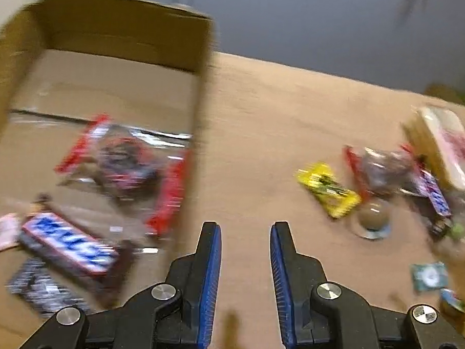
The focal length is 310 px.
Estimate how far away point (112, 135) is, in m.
0.21
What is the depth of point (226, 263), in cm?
19.5
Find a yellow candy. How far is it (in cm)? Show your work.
Position in the image: (338, 199)
Edge pixels: (309, 167), (350, 211)
Span in the image = sqrt((350 - 309)^2 + (211 - 167)^2) = 60 px
Actual span ≈ 4.8 cm
Depth = focal length * actual span / span in the image = 310 * 4.8 / 60 = 24.8 cm
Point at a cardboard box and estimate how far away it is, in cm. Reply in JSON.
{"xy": [70, 58], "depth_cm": 24.7}
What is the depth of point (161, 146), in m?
0.23
